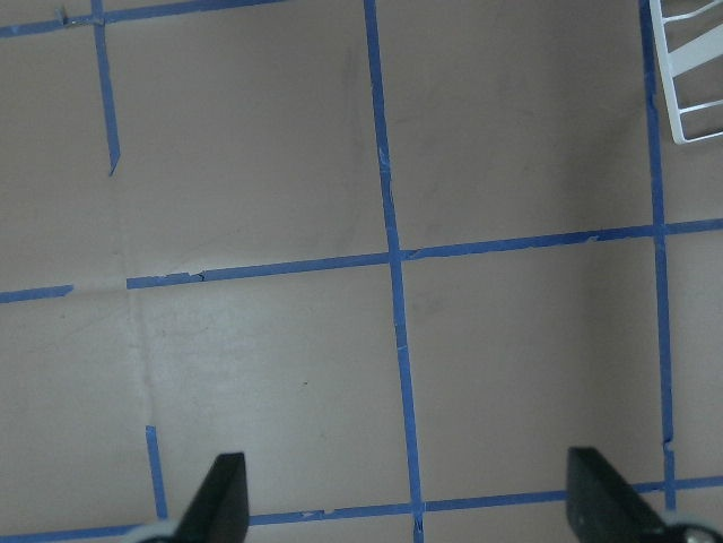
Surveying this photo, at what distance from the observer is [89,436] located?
1.661ft

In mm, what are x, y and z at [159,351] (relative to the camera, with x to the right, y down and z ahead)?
(-193, 75, 497)

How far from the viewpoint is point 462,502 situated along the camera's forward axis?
19.71 inches

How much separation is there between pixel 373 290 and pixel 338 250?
0.160 ft

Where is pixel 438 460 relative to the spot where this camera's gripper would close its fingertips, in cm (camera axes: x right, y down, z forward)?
(5.9, 12.2, 33.8)

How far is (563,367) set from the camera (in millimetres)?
486

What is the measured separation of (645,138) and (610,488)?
16.91 inches

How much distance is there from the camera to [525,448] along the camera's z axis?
494mm

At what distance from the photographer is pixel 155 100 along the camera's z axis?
476mm

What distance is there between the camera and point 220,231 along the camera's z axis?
48.5 centimetres

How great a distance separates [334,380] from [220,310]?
12.5 centimetres

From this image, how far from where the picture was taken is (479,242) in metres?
0.479

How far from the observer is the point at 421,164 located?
1.556ft

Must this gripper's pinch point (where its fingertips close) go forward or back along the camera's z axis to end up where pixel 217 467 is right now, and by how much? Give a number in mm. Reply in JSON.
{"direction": "back", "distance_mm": 24}

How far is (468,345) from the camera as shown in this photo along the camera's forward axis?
487 millimetres

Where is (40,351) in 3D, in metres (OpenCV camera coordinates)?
(-0.309, 0.076, 0.500)

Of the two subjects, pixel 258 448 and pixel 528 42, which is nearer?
pixel 528 42

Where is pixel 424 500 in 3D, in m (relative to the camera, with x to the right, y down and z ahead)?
(0.058, 0.218, 0.502)

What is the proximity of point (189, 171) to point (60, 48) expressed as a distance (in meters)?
0.160

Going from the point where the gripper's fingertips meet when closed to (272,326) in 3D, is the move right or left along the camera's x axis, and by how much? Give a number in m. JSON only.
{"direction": "left", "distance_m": 0.097}

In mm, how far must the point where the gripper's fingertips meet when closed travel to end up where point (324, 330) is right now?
334

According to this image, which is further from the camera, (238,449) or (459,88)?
(238,449)

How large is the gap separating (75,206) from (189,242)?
0.365ft

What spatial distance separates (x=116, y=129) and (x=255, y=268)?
179 mm
